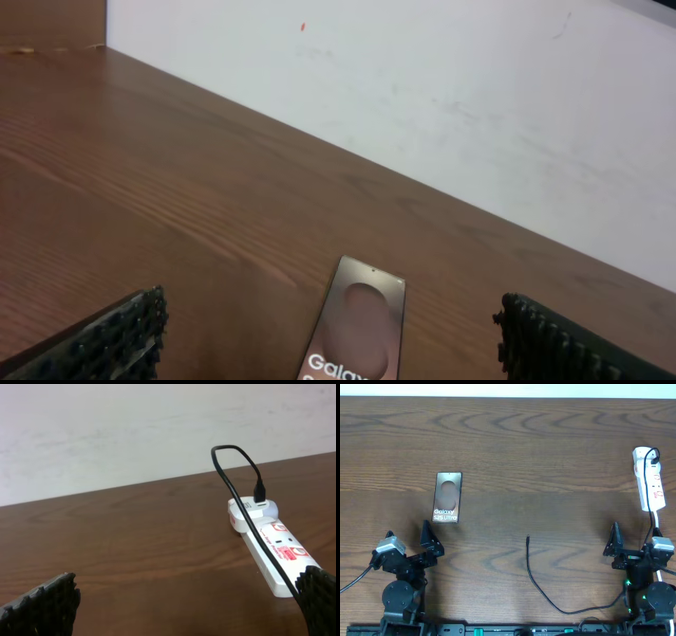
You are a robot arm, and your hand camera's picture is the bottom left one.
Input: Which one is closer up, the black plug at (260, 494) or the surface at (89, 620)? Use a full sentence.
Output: Depth-wise, of the black plug at (260, 494) and the surface at (89, 620), the nearer is the surface at (89, 620).
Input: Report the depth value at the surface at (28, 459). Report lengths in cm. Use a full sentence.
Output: The surface at (28, 459) has a depth from the camera of 58.8 centimetres.
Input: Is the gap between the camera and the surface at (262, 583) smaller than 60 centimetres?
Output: yep
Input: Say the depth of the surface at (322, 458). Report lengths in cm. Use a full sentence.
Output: From where the picture was taken, the surface at (322, 458) is about 56.9 centimetres away.
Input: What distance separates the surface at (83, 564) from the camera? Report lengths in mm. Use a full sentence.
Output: The surface at (83, 564) has a depth from the camera of 381 millimetres.
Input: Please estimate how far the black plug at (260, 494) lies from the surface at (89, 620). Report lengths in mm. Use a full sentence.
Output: The surface at (89, 620) lies at a distance from the black plug at (260, 494) of about 288 millimetres.
